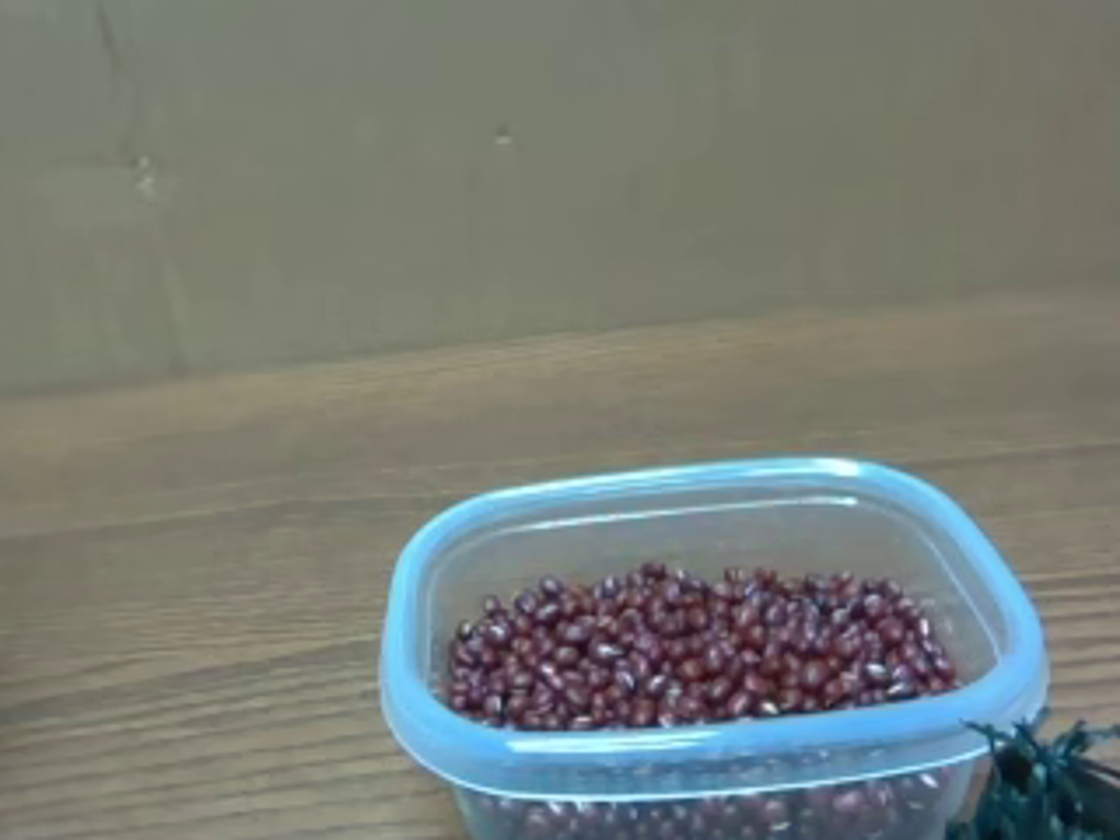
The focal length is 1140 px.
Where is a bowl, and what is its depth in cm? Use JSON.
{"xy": [782, 810], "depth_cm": 25.4}
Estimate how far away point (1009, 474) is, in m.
0.445
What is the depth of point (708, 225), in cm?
60.4
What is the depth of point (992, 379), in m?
0.515
